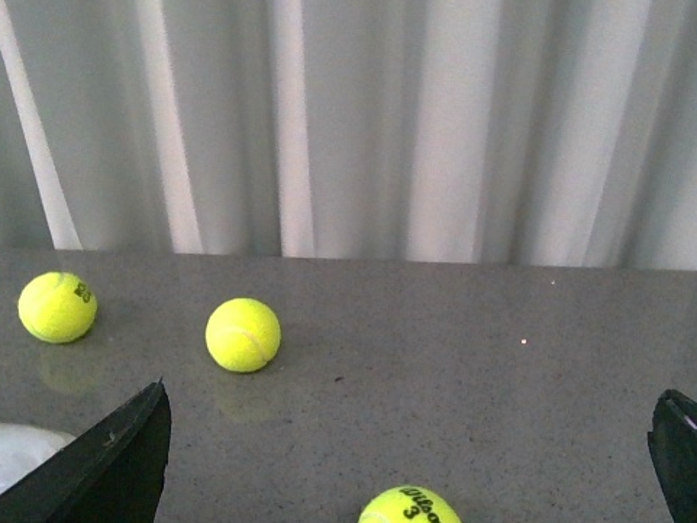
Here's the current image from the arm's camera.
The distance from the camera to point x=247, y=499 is 412 mm.
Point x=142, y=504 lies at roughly 88 mm from the camera.
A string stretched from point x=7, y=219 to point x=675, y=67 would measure 826 mm.
